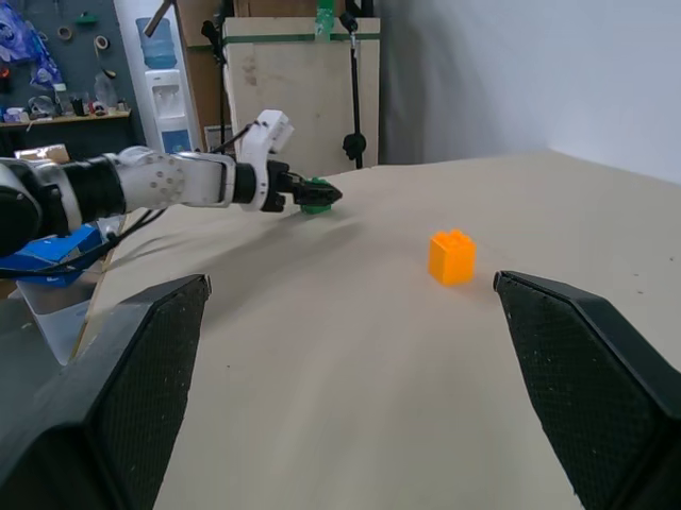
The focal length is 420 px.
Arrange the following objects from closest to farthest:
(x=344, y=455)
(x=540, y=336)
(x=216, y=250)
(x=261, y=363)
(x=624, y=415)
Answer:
(x=624, y=415), (x=540, y=336), (x=344, y=455), (x=261, y=363), (x=216, y=250)

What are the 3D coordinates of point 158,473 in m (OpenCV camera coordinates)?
(-0.030, 0.038, 0.071)

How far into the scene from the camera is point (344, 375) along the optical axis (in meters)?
0.285

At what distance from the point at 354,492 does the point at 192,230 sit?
0.417m

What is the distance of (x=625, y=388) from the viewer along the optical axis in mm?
61

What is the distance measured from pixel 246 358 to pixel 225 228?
274 mm

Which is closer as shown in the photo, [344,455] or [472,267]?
[344,455]

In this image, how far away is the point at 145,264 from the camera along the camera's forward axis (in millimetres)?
456

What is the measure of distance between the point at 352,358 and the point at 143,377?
0.796 ft

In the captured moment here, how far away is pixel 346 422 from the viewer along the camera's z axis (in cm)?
24.8

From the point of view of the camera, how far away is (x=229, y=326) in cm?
34.3

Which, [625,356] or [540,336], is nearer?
[625,356]

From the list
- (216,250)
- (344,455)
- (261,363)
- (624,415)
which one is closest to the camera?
(624,415)

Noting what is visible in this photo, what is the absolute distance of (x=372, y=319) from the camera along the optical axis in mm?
343

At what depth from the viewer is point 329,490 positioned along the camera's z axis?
21.0cm

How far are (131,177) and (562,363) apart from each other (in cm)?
38.3

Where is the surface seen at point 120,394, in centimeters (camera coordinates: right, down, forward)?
(-3.1, 2.1, 6.0)

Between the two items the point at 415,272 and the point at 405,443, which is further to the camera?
the point at 415,272

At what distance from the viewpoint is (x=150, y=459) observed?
0.225 ft

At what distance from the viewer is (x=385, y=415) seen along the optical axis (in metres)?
0.250

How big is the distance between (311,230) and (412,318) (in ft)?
0.743

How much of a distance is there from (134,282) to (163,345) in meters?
0.382

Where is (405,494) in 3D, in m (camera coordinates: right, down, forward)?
(0.036, 0.119, 0.204)
